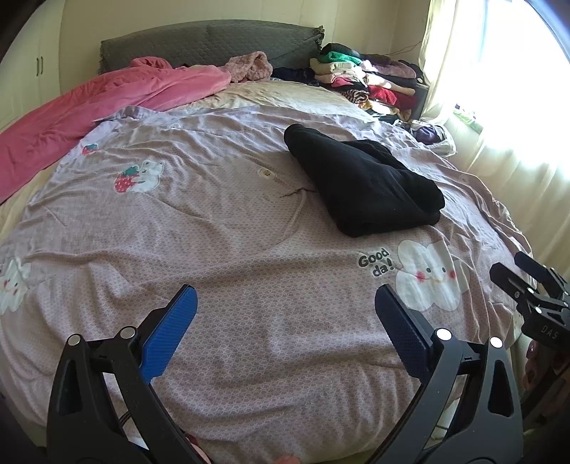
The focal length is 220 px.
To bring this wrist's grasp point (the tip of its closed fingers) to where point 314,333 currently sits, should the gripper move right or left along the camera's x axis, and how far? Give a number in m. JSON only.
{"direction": "right", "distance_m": 0.025}

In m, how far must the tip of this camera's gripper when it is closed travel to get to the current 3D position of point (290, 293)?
0.066

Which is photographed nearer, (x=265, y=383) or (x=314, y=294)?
(x=265, y=383)

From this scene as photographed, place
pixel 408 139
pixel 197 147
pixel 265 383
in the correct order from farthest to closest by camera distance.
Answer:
pixel 408 139, pixel 197 147, pixel 265 383

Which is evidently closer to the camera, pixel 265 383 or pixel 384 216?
pixel 265 383

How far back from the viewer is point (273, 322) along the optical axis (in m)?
0.171

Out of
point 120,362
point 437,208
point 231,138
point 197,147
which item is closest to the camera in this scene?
point 120,362

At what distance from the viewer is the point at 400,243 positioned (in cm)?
25.4

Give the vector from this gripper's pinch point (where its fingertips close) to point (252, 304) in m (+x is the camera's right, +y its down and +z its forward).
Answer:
(-0.027, 0.030, 0.048)

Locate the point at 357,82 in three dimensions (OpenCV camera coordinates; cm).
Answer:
(58.0, -115.7, 140.1)

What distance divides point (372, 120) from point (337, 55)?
1056 millimetres

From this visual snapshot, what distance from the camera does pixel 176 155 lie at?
0.348m

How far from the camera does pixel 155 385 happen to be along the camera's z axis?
0.116 m

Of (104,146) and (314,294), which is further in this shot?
(104,146)

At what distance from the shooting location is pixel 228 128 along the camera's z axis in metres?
0.449

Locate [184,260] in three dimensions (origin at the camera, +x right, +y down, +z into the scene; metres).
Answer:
(-0.099, 0.032, 0.200)

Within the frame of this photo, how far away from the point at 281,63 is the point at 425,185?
1.946 metres

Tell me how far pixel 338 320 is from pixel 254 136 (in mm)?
398

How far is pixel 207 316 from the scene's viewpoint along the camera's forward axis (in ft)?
0.542

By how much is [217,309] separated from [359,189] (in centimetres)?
19.9

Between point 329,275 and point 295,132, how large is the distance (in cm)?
26.5

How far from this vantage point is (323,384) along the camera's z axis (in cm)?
13.8

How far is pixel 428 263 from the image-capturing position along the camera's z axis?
23.8 cm

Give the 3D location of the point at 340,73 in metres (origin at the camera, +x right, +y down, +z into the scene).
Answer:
(0.438, -1.220, 1.386)

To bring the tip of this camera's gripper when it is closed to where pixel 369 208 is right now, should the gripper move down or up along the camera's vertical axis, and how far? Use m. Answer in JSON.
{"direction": "up", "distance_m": 0.056}

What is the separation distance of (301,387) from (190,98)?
3.328 feet

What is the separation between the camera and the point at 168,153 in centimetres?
34.9
